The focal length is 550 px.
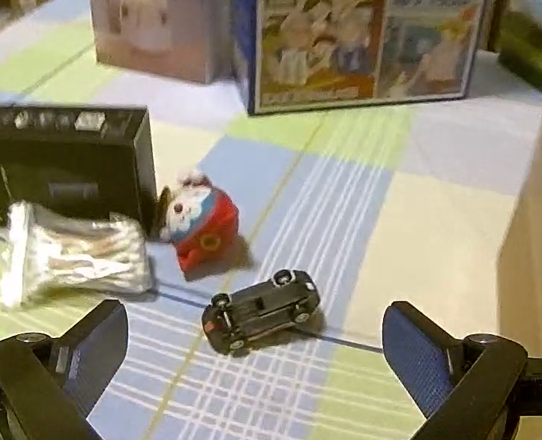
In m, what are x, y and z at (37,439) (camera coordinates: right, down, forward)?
(-0.030, 0.029, 0.064)

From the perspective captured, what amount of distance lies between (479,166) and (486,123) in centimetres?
7.6

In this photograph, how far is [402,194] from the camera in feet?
1.372

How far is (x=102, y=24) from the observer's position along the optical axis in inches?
20.70

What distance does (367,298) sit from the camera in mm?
341

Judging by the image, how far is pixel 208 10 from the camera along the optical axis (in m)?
0.484

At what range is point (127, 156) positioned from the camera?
1.078ft

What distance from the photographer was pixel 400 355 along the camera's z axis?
121mm

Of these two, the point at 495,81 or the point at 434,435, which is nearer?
the point at 434,435

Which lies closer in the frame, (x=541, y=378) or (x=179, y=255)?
(x=541, y=378)

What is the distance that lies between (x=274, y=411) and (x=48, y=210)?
0.198m

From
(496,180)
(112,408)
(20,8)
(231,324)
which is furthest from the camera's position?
(20,8)

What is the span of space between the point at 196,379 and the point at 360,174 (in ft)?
0.716

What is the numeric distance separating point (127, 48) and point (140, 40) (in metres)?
0.020

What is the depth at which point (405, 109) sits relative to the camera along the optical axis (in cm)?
51.4

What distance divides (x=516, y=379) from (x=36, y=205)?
0.333m

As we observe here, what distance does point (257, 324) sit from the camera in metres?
0.306

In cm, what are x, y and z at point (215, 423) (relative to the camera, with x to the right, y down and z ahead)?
(-2.8, 10.4, 27.3)

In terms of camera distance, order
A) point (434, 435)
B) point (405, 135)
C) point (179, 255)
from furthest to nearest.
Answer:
point (405, 135) → point (179, 255) → point (434, 435)

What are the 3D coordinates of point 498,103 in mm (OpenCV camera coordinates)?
(233, -116, 533)

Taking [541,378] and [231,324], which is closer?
[541,378]

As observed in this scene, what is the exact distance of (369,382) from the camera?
295 millimetres

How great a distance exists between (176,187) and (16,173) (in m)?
0.122
